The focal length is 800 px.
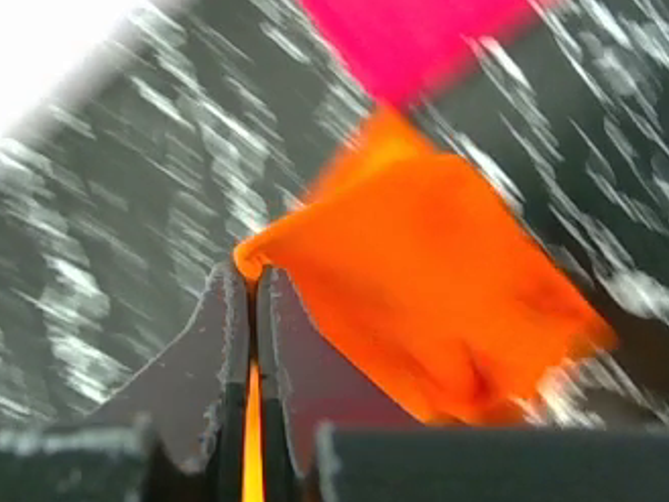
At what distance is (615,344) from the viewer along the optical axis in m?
0.539

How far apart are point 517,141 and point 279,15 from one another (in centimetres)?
25.5

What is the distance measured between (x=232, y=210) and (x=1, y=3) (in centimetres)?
27.0

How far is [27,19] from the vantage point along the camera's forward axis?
2.228 feet

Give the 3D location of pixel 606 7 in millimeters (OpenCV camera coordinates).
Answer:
(195, -176, 575)

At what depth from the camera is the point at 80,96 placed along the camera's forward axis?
2.621 ft

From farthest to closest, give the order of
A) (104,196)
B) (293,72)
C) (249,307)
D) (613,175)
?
1. (104,196)
2. (293,72)
3. (613,175)
4. (249,307)

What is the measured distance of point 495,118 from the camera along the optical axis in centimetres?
60.1

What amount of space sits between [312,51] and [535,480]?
67.8cm

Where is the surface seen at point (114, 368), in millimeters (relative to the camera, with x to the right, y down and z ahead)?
(-202, 107, 726)

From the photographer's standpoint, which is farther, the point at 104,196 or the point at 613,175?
the point at 104,196

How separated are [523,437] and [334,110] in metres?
0.642

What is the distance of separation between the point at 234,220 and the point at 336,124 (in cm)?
12.2

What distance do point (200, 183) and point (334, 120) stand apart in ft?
0.464

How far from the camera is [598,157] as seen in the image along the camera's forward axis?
1.845ft

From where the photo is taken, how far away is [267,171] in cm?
68.6

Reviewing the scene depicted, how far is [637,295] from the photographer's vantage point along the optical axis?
537 millimetres

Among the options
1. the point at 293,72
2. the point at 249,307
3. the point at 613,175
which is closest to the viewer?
the point at 249,307

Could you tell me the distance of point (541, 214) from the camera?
57.4 cm

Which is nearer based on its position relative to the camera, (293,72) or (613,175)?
(613,175)

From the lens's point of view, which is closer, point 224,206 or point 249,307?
point 249,307

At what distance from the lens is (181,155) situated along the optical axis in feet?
2.405

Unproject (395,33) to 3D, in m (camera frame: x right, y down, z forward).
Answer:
(0.048, -0.175, 0.633)
